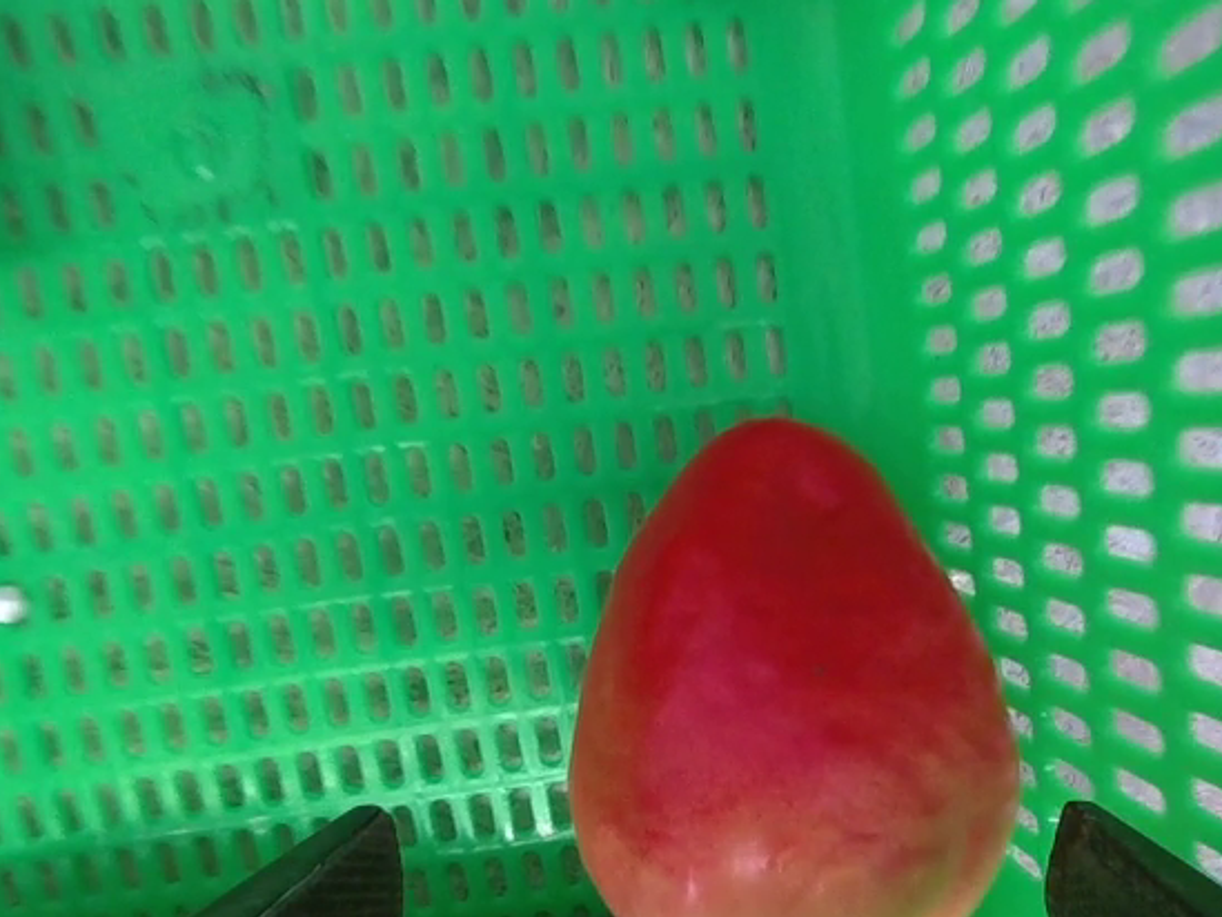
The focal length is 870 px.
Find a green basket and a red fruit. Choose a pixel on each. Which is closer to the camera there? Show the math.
Green basket: pixel (379, 294), depth ~ 13.4 cm
Red fruit: pixel (795, 780), depth ~ 9.7 cm
Comparison: 9.7 < 13.4
Closer: red fruit
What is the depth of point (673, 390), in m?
0.14
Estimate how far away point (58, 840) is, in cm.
14.3
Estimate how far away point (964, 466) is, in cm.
12.3
